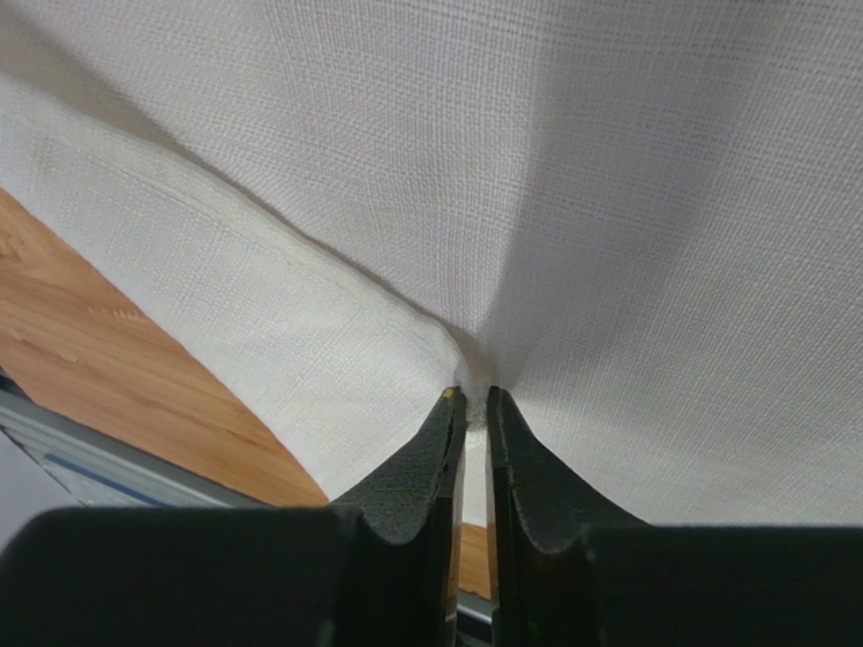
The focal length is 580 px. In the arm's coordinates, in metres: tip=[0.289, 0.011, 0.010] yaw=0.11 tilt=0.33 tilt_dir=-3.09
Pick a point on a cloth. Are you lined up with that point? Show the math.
Cloth: at (665, 212)
Where the gripper would land: (484, 383)
Error right in the image ≈ 0.031 m
Error up in the image ≈ 0.064 m
Image right, in the arm's axes = (cos(yaw), sin(yaw)) = (cos(0.11), sin(0.11)) = (0.994, 0.110)
Image up, in the arm's axes = (-sin(yaw), cos(yaw)) = (-0.110, 0.994)
Move = error right × image right + error up × image up = 0.031 × (0.994, 0.110) + 0.064 × (-0.110, 0.994) = (0.024, 0.067) m
Target = tip + move = (0.289, 0.011) + (0.024, 0.067) = (0.313, 0.078) m
Distance to move = √(0.024² + 0.067²) = 0.071 m
Lined up (within 0.02 m)? 0.071 ≥ 0.02, so no
